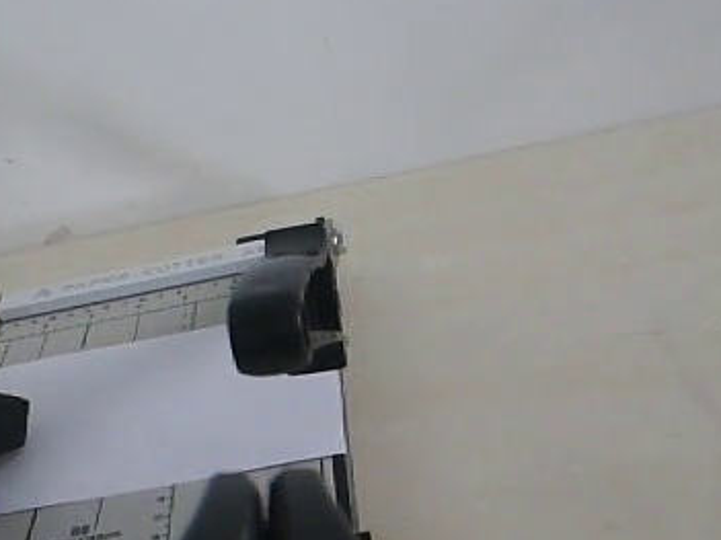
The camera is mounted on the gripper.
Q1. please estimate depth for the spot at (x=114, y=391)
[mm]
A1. 466

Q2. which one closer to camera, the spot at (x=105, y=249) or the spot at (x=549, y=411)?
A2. spot at (x=549, y=411)

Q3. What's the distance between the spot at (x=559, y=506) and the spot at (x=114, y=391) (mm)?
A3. 205

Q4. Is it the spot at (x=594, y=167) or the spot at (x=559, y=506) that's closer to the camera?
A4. spot at (x=559, y=506)

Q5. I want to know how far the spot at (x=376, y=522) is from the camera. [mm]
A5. 416

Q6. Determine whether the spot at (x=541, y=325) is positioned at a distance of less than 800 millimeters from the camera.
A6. yep

